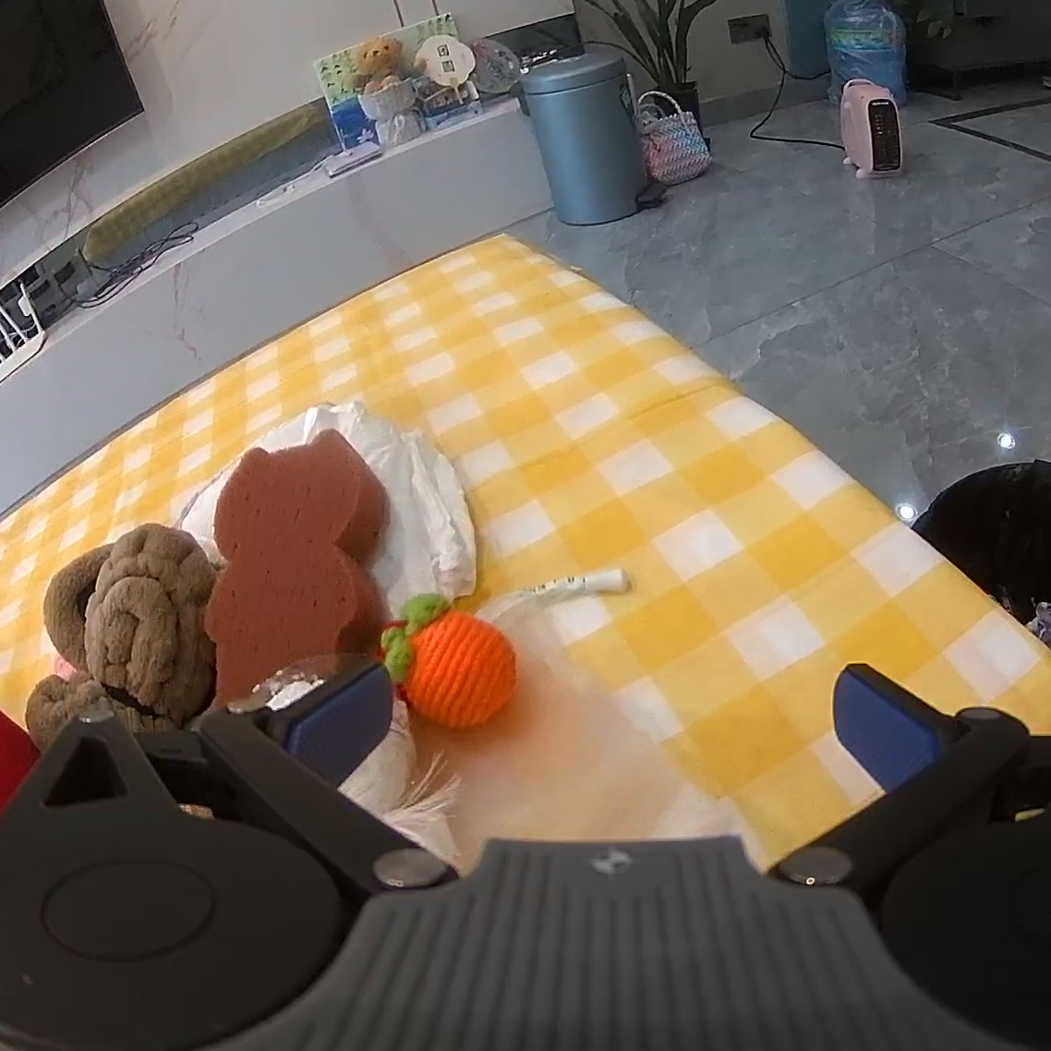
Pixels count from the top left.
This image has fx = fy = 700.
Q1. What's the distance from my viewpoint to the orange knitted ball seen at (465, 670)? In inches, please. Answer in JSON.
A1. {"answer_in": 8.8}

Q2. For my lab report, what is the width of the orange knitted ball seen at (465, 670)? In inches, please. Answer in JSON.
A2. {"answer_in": 1.4}

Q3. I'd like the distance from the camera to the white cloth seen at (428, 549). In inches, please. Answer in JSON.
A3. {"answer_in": 11.2}

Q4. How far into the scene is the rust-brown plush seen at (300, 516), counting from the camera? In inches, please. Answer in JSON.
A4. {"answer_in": 10.3}

